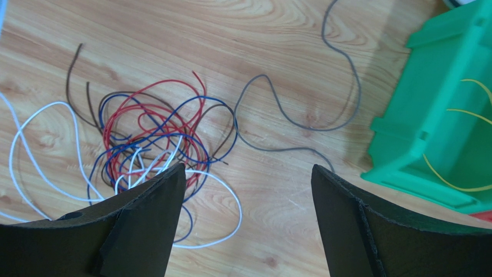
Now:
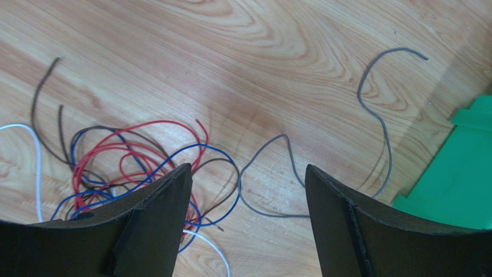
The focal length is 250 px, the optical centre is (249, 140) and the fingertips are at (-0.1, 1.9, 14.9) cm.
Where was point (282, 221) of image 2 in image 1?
[278, 155]
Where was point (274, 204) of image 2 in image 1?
[268, 140]
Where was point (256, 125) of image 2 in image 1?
[242, 75]
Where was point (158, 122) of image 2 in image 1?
[163, 82]
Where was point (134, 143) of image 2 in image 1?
[147, 104]
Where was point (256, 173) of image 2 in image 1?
[249, 115]
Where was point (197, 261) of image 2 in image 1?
[212, 201]
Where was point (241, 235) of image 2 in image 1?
[245, 172]
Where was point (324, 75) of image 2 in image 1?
[292, 25]
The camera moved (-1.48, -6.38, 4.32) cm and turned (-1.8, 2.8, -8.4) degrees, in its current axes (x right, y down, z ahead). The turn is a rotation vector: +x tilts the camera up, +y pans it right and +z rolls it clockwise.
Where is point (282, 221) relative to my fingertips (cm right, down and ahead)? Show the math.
Match in image 1: (278, 155)
Lens distortion: small
Corrected for the turn = (278, 155) rotated by (1.8, -2.8, 8.4) degrees = (264, 150)
Parallax in y = 150 - 221 = -71 px
Pixels from centre = 150 - 140 = 10 px
Depth = (focal length · move down - pixels from centre · move ahead) / parallax = (250 · (-6.38) - 10 · 4.32) / (-71) = (-1595 - 43.2) / (-71) = -1638.2 / (-71) = 23.1 cm
Right of the camera = (x - centre x) · depth / focal length = (282 - 249) · 23.1 / 250 = 3.0 cm
Down from the camera = (y - centre y) · depth / focal length = (221 - 140) · 23.1 / 250 = 7.5 cm
From the fingertips = (right, down, depth) - fingertips = (3.0, 7.5, 23.1) - (-0.1, 1.9, 14.9) = (3.1, 5.6, 8.2) cm
Would closing now pinch that exact spot? no
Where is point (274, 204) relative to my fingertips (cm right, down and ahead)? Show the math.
Match in image 1: (268, 140)
Lens distortion: small
Corrected for the turn = (268, 140) rotated by (1.8, -2.8, 8.4) degrees = (256, 134)
Parallax in y = 134 - 204 = -70 px
Pixels from centre = 134 - 140 = -6 px
Depth = (focal length · move down - pixels from centre · move ahead) / parallax = (250 · (-6.38) - (-6) · 4.32) / (-70) = (-1595 - (-25.92)) / (-70) = -1569.08 / (-70) = 22.4 cm
Right of the camera = (x - centre x) · depth / focal length = (274 - 249) · 22.4 / 250 = 2.2 cm
Down from the camera = (y - centre y) · depth / focal length = (204 - 140) · 22.4 / 250 = 5.7 cm
From the fingertips = (right, down, depth) - fingertips = (2.2, 5.7, 22.4) - (-0.1, 1.9, 14.9) = (2.3, 3.8, 7.5) cm
Would closing now pinch that exact spot? no
